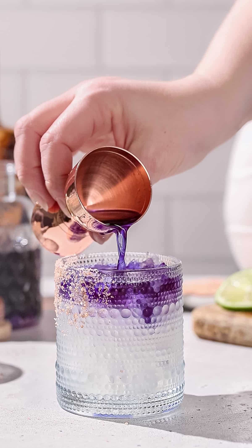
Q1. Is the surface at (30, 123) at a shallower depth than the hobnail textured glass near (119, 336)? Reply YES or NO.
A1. NO.

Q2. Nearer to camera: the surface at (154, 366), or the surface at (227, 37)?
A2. The surface at (154, 366).

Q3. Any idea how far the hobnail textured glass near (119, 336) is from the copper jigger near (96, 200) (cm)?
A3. Approximately 10.1 centimeters.

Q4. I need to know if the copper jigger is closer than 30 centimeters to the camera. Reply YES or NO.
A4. NO.

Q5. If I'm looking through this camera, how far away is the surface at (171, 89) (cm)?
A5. Approximately 62.5 centimeters.

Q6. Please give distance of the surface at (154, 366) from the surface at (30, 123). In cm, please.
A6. Approximately 20.9 centimeters.

